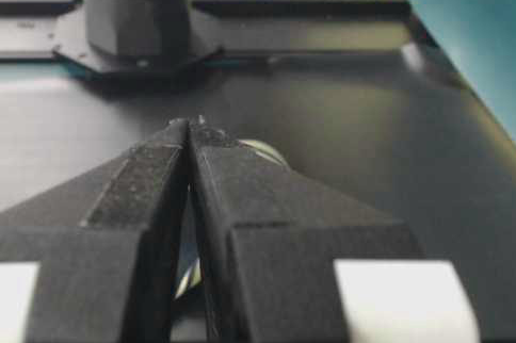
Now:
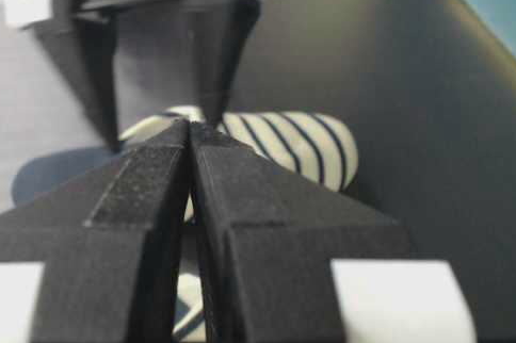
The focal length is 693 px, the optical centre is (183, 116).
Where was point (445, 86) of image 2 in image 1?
[471, 203]
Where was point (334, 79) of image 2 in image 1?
[359, 189]
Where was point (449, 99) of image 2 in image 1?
[476, 217]
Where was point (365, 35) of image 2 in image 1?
[391, 144]
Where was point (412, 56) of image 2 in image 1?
[438, 169]
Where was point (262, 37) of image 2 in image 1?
[288, 141]
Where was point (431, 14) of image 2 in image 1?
[457, 124]
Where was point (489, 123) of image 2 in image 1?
out of view
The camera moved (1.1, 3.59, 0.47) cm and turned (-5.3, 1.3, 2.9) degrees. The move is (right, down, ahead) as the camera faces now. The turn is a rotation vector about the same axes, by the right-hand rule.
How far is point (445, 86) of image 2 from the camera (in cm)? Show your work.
In image 1: (471, 203)
Lens distortion: small
Without the rotation = (471, 203) rotated by (5.3, -1.3, -2.9) degrees = (453, 124)
Disparity in y = 124 - 86 = 38 px
Pixels from centre = 124 - 116 = 8 px
Depth = (focal length * move down - pixels from centre * move ahead) / disparity = (693 * 3.59 - 8 * 0.47) / 38 = (2487.87 - 3.76) / 38 = 2484.11 / 38 = 65.4 cm
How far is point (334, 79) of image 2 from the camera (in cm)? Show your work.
In image 1: (359, 189)
Lens distortion: small
Without the rotation = (359, 189) rotated by (5.3, -1.3, -2.9) degrees = (343, 116)
Disparity in y = 116 - 79 = 37 px
Pixels from centre = 116 - 116 = 0 px
Depth = (focal length * move down - pixels from centre * move ahead) / disparity = (693 * 3.59 - 0 * 0.47) / 37 = (2487.87 - 0) / 37 = 2487.87 / 37 = 67.2 cm
